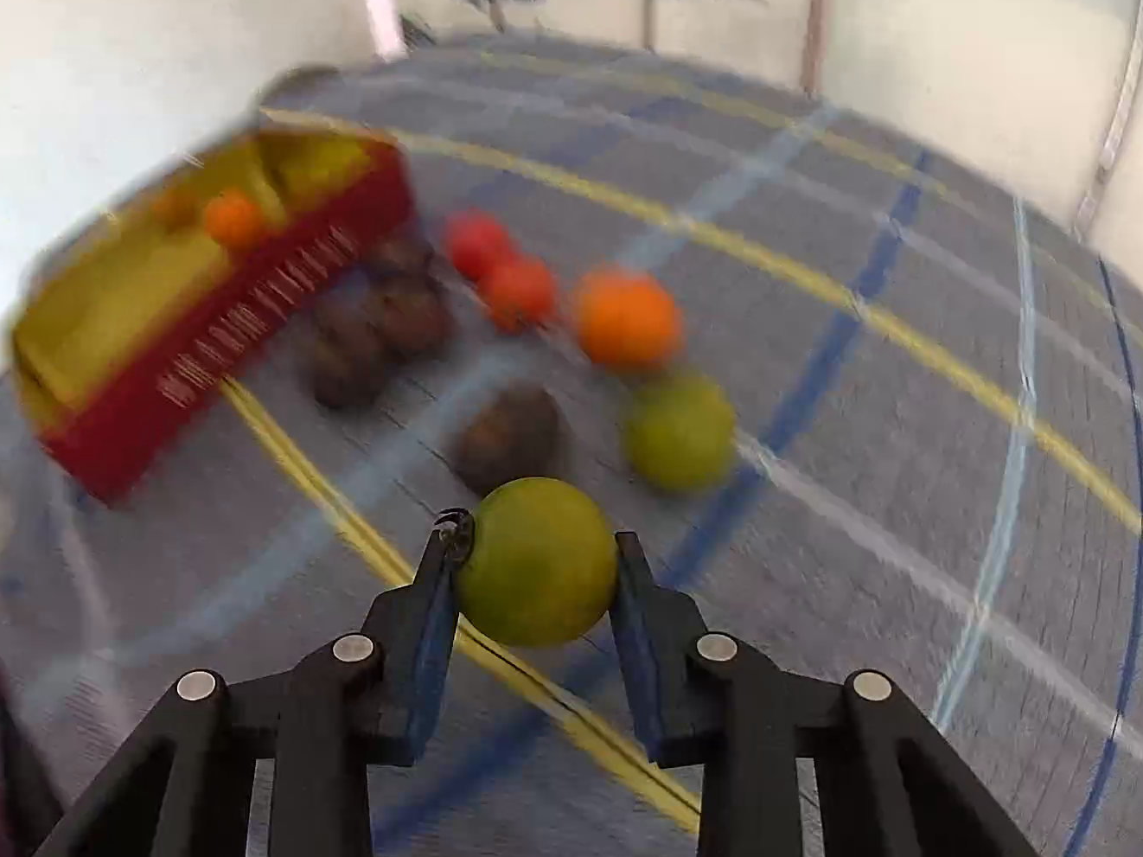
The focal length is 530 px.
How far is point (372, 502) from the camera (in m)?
0.175
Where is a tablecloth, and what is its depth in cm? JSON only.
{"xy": [926, 516], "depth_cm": 15.0}
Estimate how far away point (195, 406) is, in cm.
20.7
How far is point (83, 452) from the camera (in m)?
0.160
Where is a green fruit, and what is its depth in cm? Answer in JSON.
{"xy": [537, 564], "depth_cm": 10.0}
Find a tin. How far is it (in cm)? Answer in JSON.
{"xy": [226, 343], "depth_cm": 21.1}
